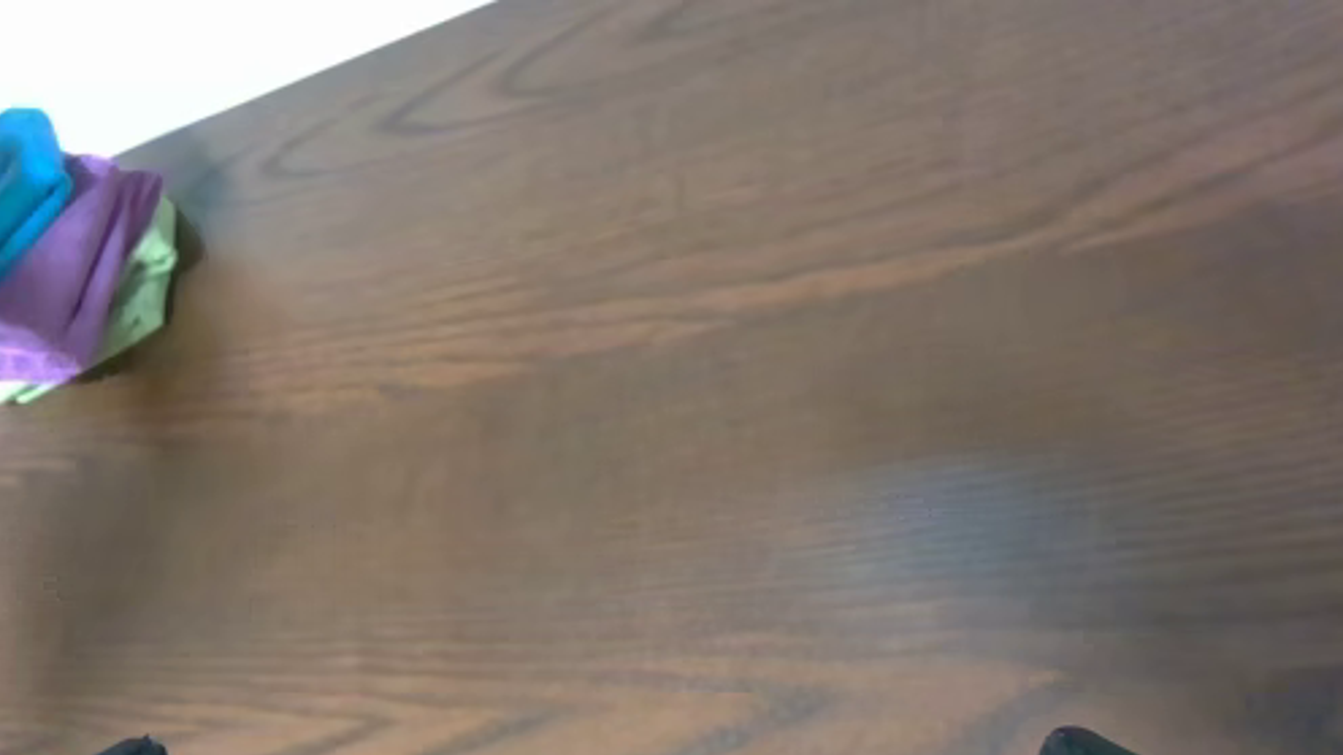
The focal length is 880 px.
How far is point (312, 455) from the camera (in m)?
0.49
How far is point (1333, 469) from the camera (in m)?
0.29
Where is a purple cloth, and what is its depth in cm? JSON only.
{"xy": [39, 315], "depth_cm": 56.9}
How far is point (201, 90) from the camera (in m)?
0.75
